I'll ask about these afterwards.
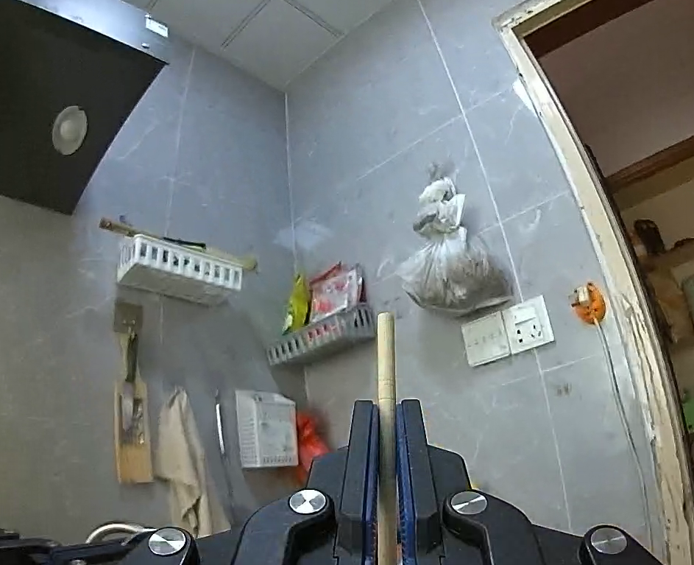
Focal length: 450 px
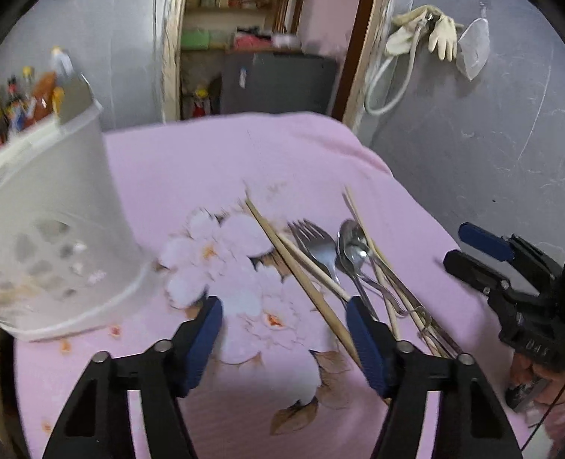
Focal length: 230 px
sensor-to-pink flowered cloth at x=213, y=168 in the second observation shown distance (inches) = 9.9
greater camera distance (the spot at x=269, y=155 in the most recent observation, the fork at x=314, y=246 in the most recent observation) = spot at x=269, y=155 in the most recent observation
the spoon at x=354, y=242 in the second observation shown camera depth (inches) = 7.3
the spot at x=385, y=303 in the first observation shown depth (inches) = 38.2
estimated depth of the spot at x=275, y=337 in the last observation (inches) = 5.2
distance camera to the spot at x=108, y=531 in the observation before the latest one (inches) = 19.1
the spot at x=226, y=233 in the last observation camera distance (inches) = 7.4
